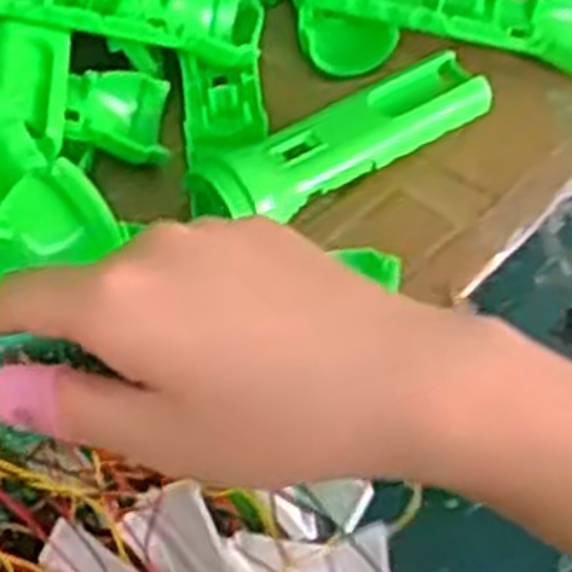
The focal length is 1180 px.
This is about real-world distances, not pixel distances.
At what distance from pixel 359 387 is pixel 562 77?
41.4 centimetres

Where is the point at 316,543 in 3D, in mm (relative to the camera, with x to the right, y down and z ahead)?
(12, 102, 462)

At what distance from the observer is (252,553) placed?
0.457 meters

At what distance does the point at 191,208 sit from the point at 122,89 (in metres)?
0.083

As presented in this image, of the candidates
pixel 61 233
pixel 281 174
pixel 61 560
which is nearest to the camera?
pixel 61 560

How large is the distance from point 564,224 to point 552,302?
0.053 metres

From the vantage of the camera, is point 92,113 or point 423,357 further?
point 92,113

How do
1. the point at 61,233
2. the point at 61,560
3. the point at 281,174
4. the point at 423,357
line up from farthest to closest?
the point at 281,174 → the point at 61,233 → the point at 61,560 → the point at 423,357

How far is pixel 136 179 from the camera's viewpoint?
0.604m

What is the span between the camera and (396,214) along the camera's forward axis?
0.591m

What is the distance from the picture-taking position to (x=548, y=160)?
61.4 cm

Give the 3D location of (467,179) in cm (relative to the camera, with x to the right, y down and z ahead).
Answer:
(9.2, -5.4, 61.2)

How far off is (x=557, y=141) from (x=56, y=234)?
0.915 ft

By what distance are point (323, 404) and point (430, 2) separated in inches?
16.33

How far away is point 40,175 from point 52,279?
0.175 metres

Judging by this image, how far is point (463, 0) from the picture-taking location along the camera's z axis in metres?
0.646

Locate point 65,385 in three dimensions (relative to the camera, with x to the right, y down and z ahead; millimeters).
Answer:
(-58, 26, 307)

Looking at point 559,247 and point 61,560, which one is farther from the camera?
point 559,247

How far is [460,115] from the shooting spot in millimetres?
613

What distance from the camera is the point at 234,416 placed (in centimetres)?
28.7

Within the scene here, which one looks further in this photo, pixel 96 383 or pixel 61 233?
pixel 61 233

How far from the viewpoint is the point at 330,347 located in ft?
0.922

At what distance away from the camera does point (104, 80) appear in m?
0.604
